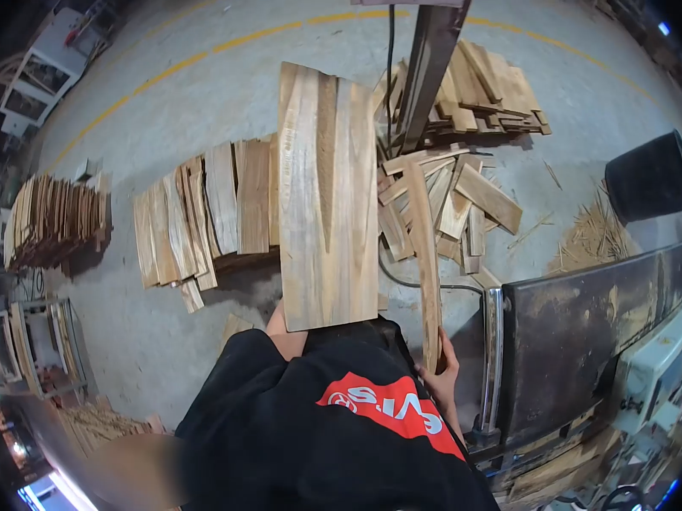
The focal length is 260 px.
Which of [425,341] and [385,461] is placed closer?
[385,461]

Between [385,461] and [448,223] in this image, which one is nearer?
[385,461]

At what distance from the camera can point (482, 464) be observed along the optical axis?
0.45 meters

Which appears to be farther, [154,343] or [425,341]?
[154,343]

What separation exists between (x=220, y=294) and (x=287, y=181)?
130.1cm

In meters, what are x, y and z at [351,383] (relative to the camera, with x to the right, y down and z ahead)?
(0.014, 0.163, 0.306)

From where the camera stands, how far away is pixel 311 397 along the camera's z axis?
0.785ft

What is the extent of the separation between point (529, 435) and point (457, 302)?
0.94 metres

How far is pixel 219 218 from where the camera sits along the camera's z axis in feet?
3.24

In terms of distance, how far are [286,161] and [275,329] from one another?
276mm

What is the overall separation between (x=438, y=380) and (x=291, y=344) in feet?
1.03

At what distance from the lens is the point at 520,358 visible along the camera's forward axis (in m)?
0.49

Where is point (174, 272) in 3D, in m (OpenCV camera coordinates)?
(-0.700, 0.069, 0.941)

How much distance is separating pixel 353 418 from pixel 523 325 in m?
0.51

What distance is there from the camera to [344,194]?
47.0 centimetres

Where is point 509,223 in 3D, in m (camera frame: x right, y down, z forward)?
(1.002, -0.195, 1.320)

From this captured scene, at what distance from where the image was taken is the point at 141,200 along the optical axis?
1.04 m

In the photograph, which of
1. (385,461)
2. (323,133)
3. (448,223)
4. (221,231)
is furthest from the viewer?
(448,223)

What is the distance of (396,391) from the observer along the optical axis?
301 mm

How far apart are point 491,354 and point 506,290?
0.531 ft

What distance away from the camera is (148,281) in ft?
3.37

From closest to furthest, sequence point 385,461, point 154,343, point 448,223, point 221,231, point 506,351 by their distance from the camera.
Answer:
point 385,461 → point 506,351 → point 221,231 → point 448,223 → point 154,343

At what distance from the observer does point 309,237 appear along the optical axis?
431 millimetres
